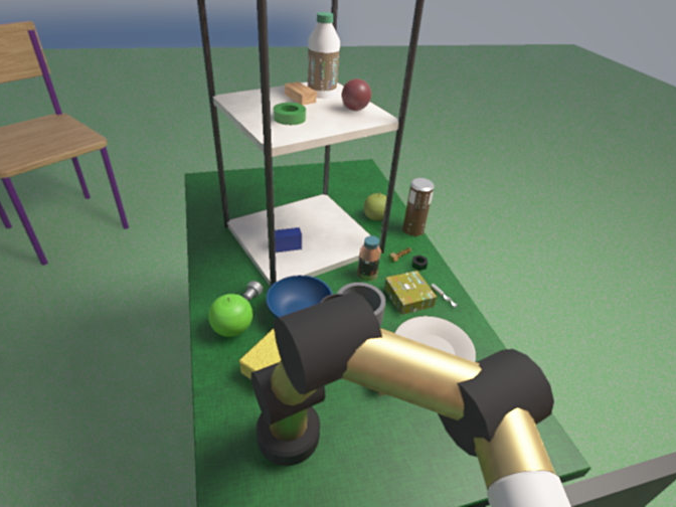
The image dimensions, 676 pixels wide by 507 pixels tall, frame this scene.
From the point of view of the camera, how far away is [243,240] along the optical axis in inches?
39.17

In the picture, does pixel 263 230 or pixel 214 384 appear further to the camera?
pixel 263 230

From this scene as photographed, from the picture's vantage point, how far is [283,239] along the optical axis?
952mm

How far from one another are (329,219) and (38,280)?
149.6 centimetres

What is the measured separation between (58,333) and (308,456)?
145.4 cm

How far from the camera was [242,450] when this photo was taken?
643mm

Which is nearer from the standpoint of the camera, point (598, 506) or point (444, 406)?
point (444, 406)

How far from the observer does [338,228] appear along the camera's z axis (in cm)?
105.2

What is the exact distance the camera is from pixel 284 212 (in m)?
1.090

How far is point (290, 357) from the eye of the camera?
1.258ft

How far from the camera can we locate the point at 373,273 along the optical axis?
3.044ft

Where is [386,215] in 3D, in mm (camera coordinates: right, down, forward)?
(103, -80, 948)

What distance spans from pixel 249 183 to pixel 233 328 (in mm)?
554

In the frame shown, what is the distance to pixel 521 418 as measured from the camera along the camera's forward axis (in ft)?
1.184

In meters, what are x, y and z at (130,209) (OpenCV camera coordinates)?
(-1.079, -0.228, 2.330)

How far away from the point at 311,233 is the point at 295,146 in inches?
12.87

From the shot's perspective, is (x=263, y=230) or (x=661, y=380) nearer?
(x=263, y=230)
